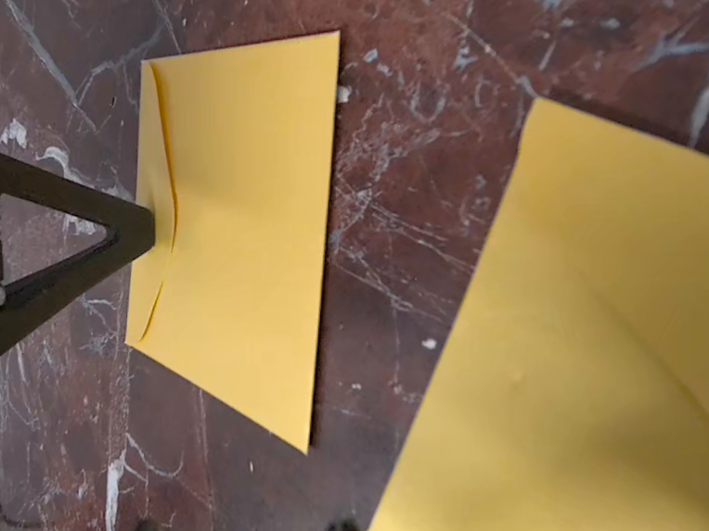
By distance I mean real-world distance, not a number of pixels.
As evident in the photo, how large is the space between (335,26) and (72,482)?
0.241 m

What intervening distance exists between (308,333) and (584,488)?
0.077 metres

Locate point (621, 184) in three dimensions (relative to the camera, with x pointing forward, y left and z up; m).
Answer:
(0.125, -0.048, 0.015)

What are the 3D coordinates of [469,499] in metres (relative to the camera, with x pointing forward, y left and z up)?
(0.150, -0.023, -0.047)

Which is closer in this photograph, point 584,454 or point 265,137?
point 584,454

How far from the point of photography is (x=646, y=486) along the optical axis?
0.414 ft

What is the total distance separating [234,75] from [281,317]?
7.6cm

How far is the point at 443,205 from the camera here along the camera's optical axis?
152 mm

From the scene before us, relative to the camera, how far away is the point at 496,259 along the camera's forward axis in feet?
0.468

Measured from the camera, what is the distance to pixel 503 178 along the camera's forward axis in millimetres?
142

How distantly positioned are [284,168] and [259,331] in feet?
0.157

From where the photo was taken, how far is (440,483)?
0.508 ft

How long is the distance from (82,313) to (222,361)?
0.116 m

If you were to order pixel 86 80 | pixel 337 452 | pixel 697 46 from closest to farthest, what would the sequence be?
1. pixel 697 46
2. pixel 337 452
3. pixel 86 80

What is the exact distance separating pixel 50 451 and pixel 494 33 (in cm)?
29.2

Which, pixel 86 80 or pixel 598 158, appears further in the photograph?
pixel 86 80

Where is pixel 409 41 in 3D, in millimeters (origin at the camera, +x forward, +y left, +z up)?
(155, -13, 52)

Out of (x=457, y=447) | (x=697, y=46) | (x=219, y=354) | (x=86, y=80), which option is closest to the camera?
(x=697, y=46)

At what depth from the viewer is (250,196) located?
19.7 centimetres

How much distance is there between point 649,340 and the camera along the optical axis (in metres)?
0.124

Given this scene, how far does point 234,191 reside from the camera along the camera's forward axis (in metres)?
0.202

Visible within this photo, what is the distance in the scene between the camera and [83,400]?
0.936 ft

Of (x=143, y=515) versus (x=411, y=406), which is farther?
(x=143, y=515)
